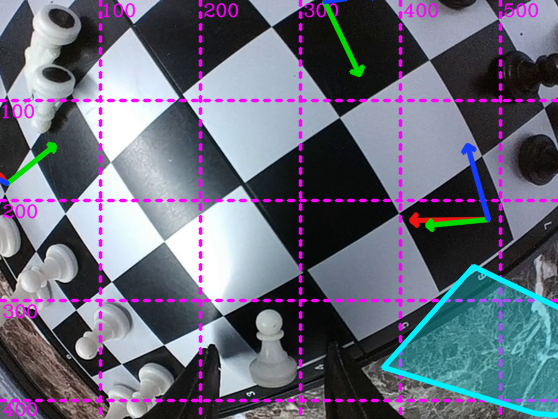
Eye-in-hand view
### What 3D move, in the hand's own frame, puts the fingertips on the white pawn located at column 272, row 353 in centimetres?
right by 0.0, up by 0.5, back by 0.0

